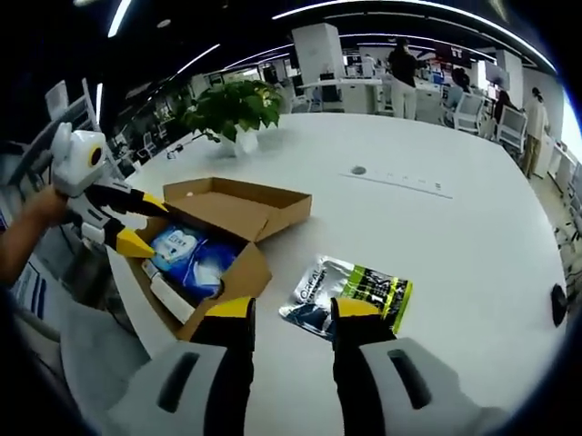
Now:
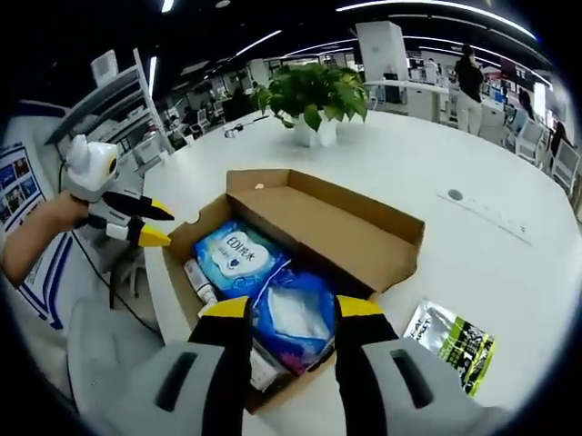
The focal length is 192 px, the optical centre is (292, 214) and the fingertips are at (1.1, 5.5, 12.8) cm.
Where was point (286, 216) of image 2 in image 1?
[207, 211]
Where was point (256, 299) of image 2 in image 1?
[187, 270]
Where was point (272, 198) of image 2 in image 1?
[197, 200]
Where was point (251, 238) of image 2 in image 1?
[185, 232]
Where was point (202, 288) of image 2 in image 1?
[154, 275]
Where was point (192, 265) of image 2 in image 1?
[147, 262]
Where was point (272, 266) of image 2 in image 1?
[196, 246]
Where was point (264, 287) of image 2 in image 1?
[191, 261]
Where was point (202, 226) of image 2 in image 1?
[150, 231]
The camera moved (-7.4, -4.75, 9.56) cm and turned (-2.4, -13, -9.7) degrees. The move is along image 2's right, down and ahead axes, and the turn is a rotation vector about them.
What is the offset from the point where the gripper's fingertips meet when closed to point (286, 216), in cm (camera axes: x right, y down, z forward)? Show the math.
In image 1: (207, 211)
Lens distortion: too large to triangulate
Depth ~ 26.8 cm
Right of the camera = (x - centre x) * depth / focal length = (286 - 292) * 26.8 / 192 = -0.8 cm
Down from the camera = (y - centre y) * depth / focal length = (216 - 214) * 26.8 / 192 = 0.3 cm
Offset = (right, down, depth) - fingertips = (-0.8, 0.3, 26.8) - (1.1, 5.5, 12.8) = (-1.9, -5.2, 14.0) cm
Would closing now pinch that exact spot? no
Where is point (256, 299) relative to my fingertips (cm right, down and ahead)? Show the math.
In image 1: (187, 270)
Lens distortion: significant, but it mostly cancels in the depth
With the camera's turn undone = (187, 270) rotated by (2.4, 13, 9.7) degrees = (232, 244)
Shift in y = 244 - 299 = -55 px
Pixels from centre = 244 - 214 = 30 px
Depth = (focal length * move down - pixels from centre * move ahead) / shift = (192 * (-4.75) - 30 * 9.56) / (-55) = (-912 - 286.8) / (-55) = -1198.8 / (-55) = 21.8 cm
Right of the camera ~ -4.3 cm
Down from the camera ~ 10.5 cm
Offset = (right, down, depth) - fingertips = (-4.3, 10.5, 21.8) - (1.1, 5.5, 12.8) = (-5.4, 5.0, 9.0) cm
Would closing now pinch that exact spot? no
